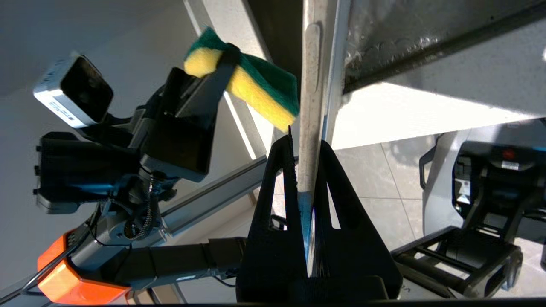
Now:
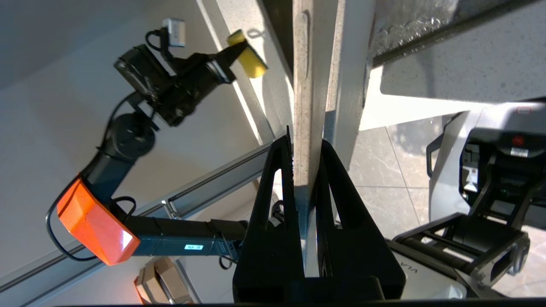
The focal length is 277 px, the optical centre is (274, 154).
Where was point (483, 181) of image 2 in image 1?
[475, 194]
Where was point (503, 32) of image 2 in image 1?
[490, 56]
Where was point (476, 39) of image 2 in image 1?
[464, 61]
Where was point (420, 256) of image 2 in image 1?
[413, 274]
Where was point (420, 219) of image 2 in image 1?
[414, 230]
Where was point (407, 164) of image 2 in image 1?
[401, 176]
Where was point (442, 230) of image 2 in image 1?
[436, 245]
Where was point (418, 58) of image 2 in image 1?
[408, 78]
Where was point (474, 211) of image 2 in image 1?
[468, 224]
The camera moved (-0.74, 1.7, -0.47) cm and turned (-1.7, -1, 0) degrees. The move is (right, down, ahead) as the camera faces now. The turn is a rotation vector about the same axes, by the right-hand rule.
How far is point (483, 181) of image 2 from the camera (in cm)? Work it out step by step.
Match in image 1: (475, 194)
Lens distortion: small
Corrected for the turn = (475, 194) rotated by (1.7, 1, 0) degrees = (482, 186)
Disparity in y = 186 - 181 = 5 px, too small to triangulate
Depth ~ 99.0 cm
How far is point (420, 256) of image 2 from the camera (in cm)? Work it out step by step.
Match in image 1: (413, 274)
Lens distortion: small
Corrected for the turn = (413, 274) rotated by (1.7, 1, 0) degrees = (417, 265)
Disparity in y = 265 - 256 = 9 px, too small to triangulate
Depth ~ 54.8 cm
